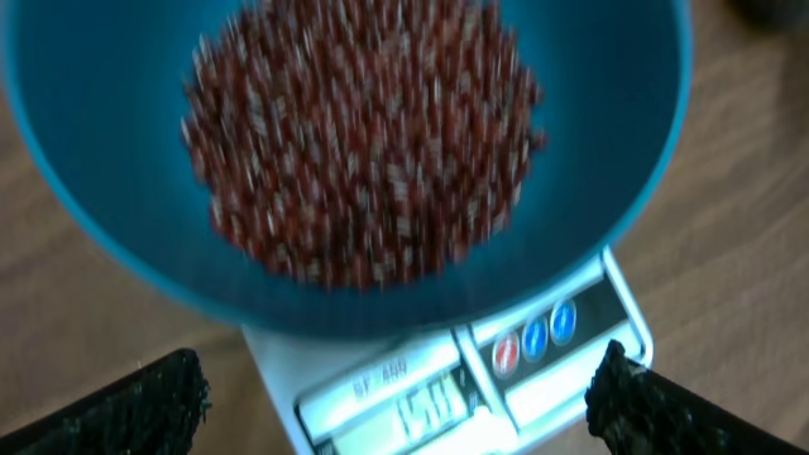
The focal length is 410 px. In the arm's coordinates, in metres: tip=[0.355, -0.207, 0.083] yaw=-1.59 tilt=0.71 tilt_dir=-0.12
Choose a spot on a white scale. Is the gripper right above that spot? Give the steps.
White scale: pixel (473, 389)
Spot straight below the gripper: (388, 357)
Gap right in the picture ≈ 0.035 m
Gap up in the picture ≈ -0.012 m
Picture right, in the arm's axes = (cos(yaw), sin(yaw)) = (cos(-1.59), sin(-1.59)) = (-0.019, -1.000)
Picture up, in the arm's axes = (-sin(yaw), cos(yaw)) = (1.000, -0.019)
Move = gap right × picture right + gap up × picture up = 0.035 × (-0.019, -1.000) + (-0.012) × (1.000, -0.019) = (-0.013, -0.035) m
Target = tip + move = (0.355, -0.207) + (-0.013, -0.035) = (0.342, -0.242) m
Length of the move = √((-0.013)² + (-0.035)²) = 0.037 m
Lined up (within 0.02 m)? 0.037 ≥ 0.02, so no
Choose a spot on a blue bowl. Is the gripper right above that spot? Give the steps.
Blue bowl: pixel (96, 51)
Spot straight below the gripper: (388, 357)
Gap right in the picture ≈ -0.087 m
Gap up in the picture ≈ 0.084 m
Picture right, in the arm's axes = (cos(yaw), sin(yaw)) = (cos(-1.59), sin(-1.59)) = (-0.019, -1.000)
Picture up, in the arm's axes = (-sin(yaw), cos(yaw)) = (1.000, -0.019)
Move = gap right × picture right + gap up × picture up = -0.087 × (-0.019, -1.000) + 0.084 × (1.000, -0.019) = (0.086, 0.085) m
Target = tip + move = (0.355, -0.207) + (0.086, 0.085) = (0.441, -0.122) m
Length of the move = √(0.086² + 0.085²) = 0.121 m
Lined up (within 0.02 m)? 0.121 ≥ 0.02, so no
